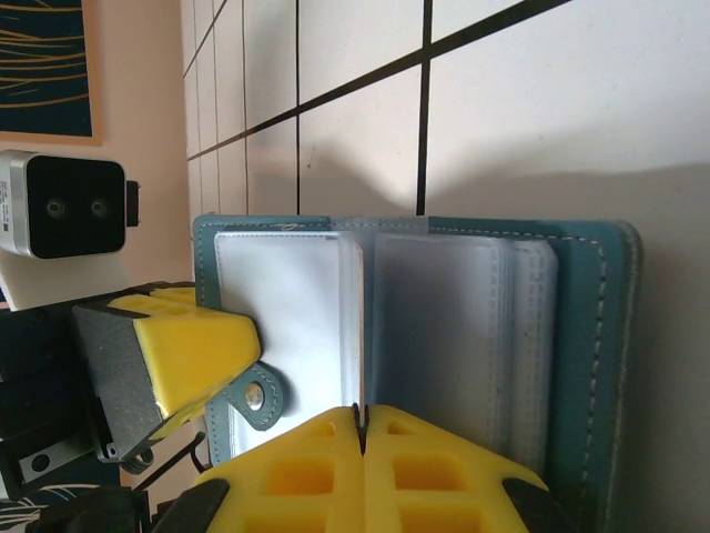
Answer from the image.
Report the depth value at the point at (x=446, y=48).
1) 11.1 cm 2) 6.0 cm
1)

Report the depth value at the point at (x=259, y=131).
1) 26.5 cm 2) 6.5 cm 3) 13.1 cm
1)

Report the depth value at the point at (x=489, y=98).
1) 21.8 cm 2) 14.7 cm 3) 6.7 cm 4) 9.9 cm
4)

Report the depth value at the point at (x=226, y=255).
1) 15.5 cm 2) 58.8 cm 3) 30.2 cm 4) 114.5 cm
1)

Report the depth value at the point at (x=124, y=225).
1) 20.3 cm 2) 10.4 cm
1)

